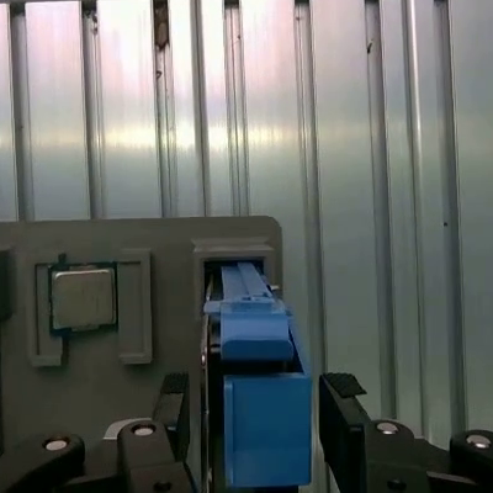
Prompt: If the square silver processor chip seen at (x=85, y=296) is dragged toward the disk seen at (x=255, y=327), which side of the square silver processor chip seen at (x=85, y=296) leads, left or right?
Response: right

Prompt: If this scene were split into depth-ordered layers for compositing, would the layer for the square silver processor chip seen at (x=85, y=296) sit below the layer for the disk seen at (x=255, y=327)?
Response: yes

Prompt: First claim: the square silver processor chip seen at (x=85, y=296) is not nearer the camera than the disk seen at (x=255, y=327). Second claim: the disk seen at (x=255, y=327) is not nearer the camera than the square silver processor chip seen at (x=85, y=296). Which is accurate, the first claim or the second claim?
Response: the first claim

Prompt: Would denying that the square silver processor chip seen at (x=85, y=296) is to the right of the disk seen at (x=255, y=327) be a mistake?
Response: no

